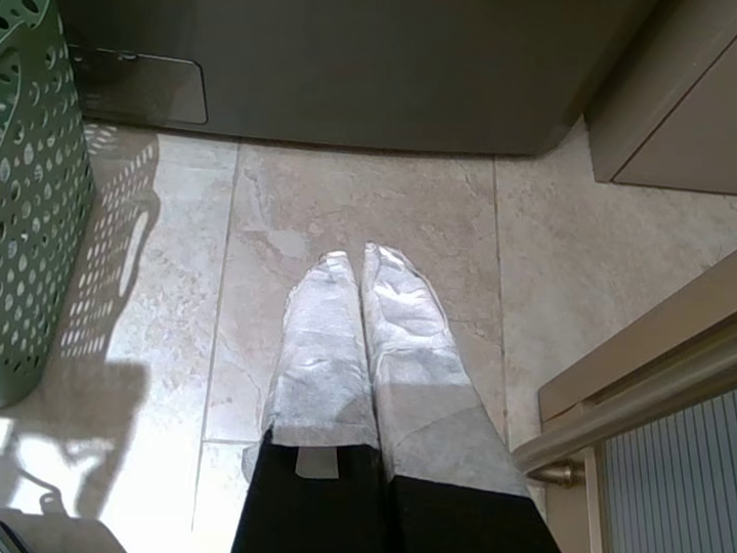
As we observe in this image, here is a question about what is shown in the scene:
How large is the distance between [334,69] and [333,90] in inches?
1.34

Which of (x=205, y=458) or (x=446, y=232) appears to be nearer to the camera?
(x=205, y=458)

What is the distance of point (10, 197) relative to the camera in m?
0.50

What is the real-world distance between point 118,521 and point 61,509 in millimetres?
59

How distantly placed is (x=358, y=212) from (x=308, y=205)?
0.204ft

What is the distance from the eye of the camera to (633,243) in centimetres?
85.4

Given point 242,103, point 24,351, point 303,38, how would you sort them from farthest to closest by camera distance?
point 242,103, point 303,38, point 24,351

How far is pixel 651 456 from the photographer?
534 mm

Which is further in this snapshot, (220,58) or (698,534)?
(220,58)

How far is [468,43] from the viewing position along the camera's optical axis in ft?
2.22

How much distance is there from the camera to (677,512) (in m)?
0.50

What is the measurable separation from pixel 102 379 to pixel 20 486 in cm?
13.4

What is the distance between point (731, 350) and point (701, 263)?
56.4 centimetres

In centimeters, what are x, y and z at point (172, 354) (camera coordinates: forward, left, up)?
(70.9, 21.9, -8.6)

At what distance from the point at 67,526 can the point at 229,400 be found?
204 mm

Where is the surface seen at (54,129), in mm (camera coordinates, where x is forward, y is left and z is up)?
(571, 284, 133)

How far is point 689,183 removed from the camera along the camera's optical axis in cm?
87.6

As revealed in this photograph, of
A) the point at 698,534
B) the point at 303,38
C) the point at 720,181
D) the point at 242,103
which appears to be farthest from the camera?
the point at 720,181

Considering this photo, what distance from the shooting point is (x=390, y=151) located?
0.86m

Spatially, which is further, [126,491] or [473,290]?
[473,290]

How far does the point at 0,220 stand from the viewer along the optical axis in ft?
1.58

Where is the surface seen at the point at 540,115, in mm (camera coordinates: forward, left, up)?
(789, -195, 186)

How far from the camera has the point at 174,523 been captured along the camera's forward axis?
2.094ft
